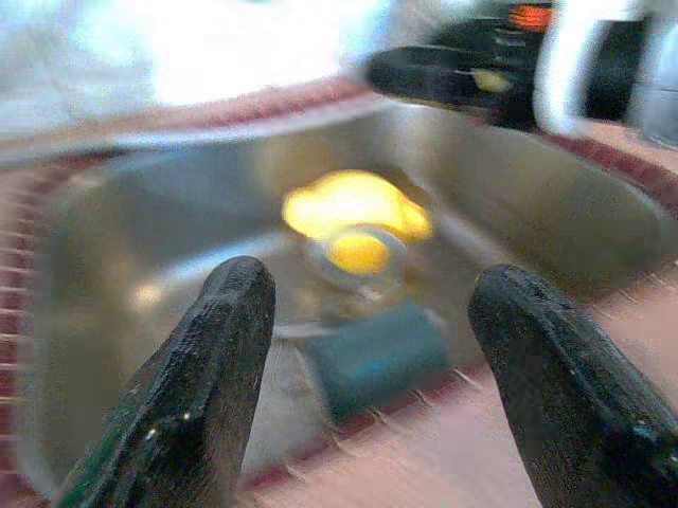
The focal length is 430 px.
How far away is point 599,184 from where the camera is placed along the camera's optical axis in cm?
33.1

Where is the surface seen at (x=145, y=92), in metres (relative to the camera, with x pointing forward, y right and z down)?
(0.418, -0.192, -0.156)

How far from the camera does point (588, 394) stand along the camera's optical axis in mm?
62

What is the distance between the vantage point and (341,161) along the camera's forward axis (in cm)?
45.3

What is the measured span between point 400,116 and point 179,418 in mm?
432

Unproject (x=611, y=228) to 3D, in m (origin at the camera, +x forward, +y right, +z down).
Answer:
(0.330, 0.208, -0.019)

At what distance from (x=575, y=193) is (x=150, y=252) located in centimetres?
37.7

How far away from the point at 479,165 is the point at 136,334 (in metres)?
0.366

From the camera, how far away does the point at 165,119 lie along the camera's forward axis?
413 millimetres

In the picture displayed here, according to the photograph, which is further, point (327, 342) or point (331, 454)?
point (327, 342)

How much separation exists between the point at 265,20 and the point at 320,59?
0.235 ft

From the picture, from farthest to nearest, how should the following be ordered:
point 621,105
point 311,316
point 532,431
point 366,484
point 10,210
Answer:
1. point 311,316
2. point 10,210
3. point 621,105
4. point 366,484
5. point 532,431

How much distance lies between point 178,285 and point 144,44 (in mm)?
228

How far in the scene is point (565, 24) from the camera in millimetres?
170

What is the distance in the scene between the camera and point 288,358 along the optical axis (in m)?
0.381

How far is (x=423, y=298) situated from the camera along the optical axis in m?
0.425

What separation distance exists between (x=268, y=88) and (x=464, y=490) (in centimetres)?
43.3

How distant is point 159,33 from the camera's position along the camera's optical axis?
1.299 feet

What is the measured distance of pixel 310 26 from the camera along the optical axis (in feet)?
1.481

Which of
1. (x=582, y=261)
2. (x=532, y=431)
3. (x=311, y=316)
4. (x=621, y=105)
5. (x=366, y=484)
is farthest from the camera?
(x=311, y=316)

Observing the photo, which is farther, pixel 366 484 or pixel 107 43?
pixel 107 43

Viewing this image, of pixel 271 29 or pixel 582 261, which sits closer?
pixel 582 261

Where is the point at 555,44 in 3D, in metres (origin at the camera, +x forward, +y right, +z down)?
(0.175, 0.088, -0.085)
